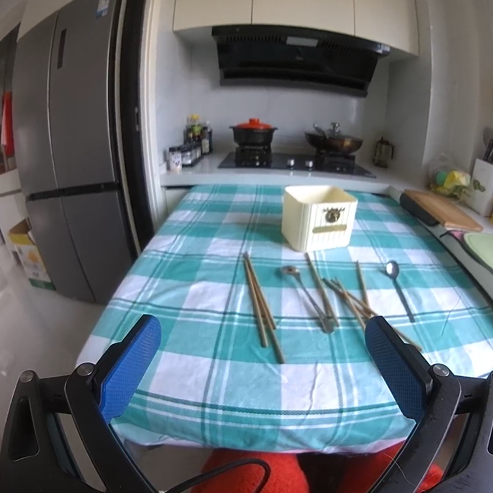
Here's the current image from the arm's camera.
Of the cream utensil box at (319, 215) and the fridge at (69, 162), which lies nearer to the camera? The cream utensil box.
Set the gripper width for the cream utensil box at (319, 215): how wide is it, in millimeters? About 182 millimeters.
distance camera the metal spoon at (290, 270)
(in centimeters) I'd say 51.2 centimeters.
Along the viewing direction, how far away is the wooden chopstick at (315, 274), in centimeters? I'd say 50.3 centimeters.
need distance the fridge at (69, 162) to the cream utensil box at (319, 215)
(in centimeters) Approximately 116.2 centimeters.
